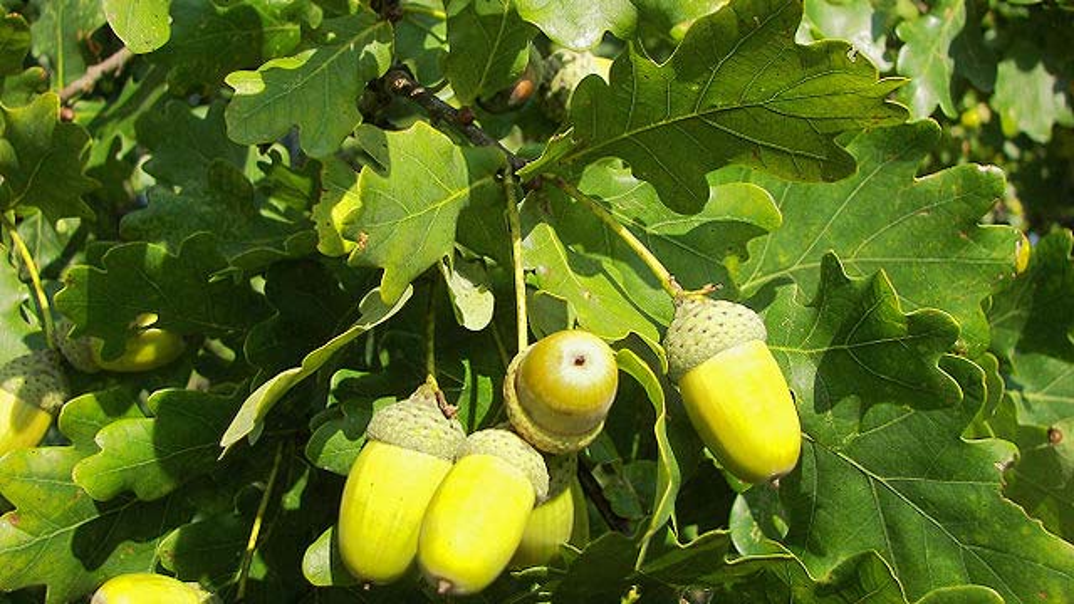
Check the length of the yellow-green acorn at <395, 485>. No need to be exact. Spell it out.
thirty-one millimetres

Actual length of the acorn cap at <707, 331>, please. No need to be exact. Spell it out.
fifteen millimetres

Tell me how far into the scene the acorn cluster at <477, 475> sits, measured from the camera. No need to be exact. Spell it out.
two hundred sixty-seven millimetres

